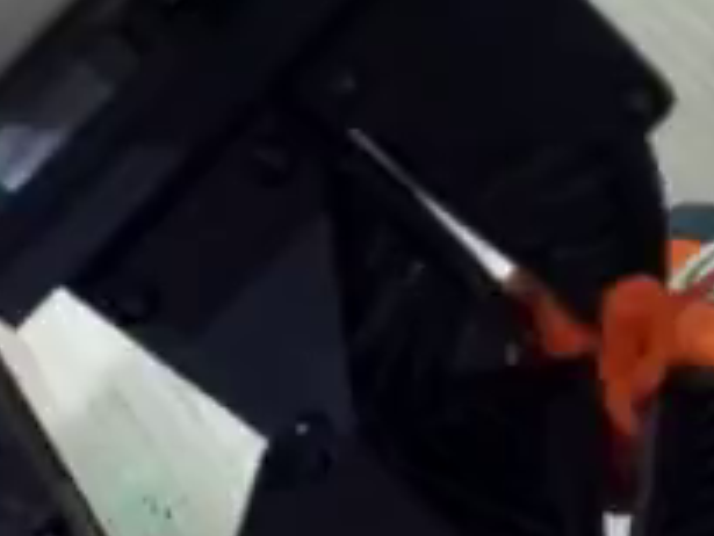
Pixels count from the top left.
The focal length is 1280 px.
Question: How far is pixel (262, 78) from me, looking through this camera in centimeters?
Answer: about 18.5 cm

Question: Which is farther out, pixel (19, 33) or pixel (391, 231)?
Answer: pixel (391, 231)

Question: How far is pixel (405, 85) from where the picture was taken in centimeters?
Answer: about 19.5 cm

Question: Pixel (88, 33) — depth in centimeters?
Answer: about 17.4 cm

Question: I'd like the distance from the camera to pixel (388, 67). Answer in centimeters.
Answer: about 19.3 cm

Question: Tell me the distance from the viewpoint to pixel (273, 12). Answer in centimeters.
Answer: about 18.0 cm

